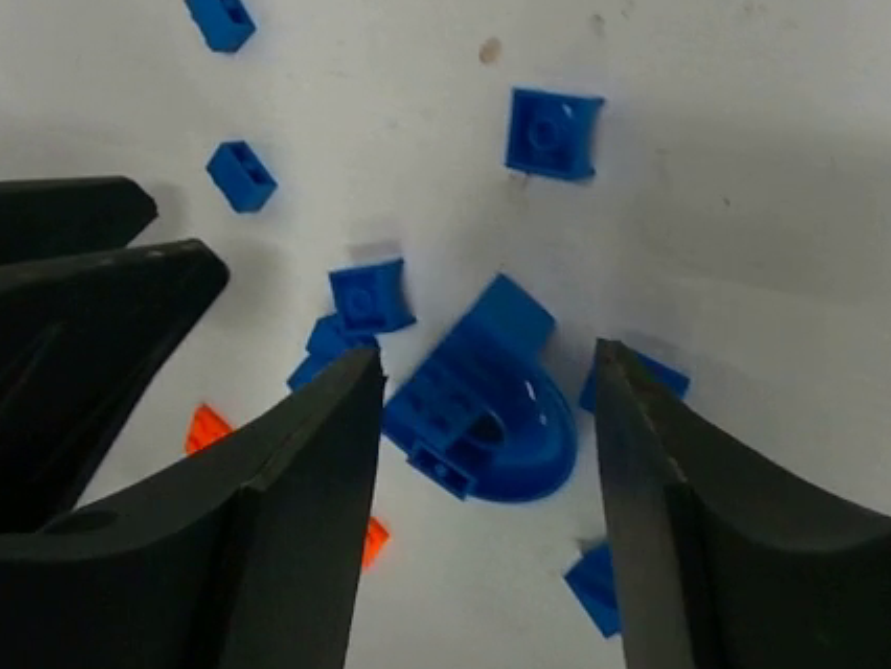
If you index the photo as a matrix with rows counted from the top, does the tiny blue lego at pixel (551,124) sit in a later row than the orange block at pixel (208,417)?

no

To slide the tiny blue lego at pixel (551,124) away from the orange block at pixel (208,417), which way should I push it, left or right, from the camera's view?

right

In a depth visualization where nearer surfaces are drawn brighter, which would appear darker, the orange block at pixel (208,417) or the tiny blue lego at pixel (551,124)?

the orange block

Which direction should the tiny blue lego at pixel (551,124) be pushed, away from the camera or toward the camera, so it ends up the same distance from the lens as the orange block at pixel (208,417)?

away from the camera

If the image were flipped only top to bottom, which side of the orange block at pixel (208,417) would the tiny blue lego at pixel (551,124) be on, left or right?

right

